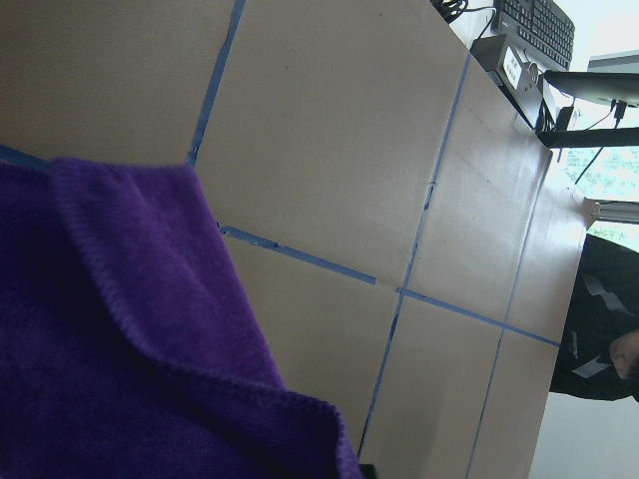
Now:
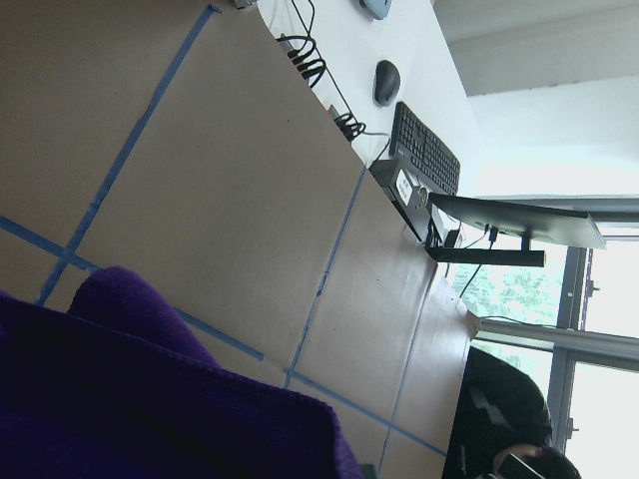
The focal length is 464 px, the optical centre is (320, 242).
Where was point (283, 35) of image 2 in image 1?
out of view
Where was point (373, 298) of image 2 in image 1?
[483, 202]
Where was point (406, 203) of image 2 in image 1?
[515, 86]
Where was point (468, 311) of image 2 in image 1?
[585, 199]
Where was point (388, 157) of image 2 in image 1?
[492, 32]
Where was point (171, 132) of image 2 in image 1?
[256, 55]
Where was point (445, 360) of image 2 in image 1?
[560, 254]
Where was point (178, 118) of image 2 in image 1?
[261, 37]
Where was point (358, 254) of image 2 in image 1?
[466, 157]
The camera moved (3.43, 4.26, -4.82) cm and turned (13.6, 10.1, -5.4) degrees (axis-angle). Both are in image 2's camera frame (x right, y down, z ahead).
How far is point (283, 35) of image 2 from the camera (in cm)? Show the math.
In image 1: out of view, so can't triangulate
Depth by eye ≈ 80.2 cm
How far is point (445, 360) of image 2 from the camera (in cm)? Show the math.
In image 1: (560, 254)
Lens distortion: small
With the camera's turn undone = (560, 254) rotated by (-13.6, -10.1, 5.4) degrees = (464, 381)
Parallax in y = 381 − 360 = 21 px
Pixels from centre = 381 − 242 = 139 px
Depth = (focal length × move down − pixels from centre × move ahead) / parallax = (464 × 4.26 − 139 × (-4.82)) / 21 = (1976.64 − (-669.98)) / 21 = 2646.62 / 21 = 126.0 cm
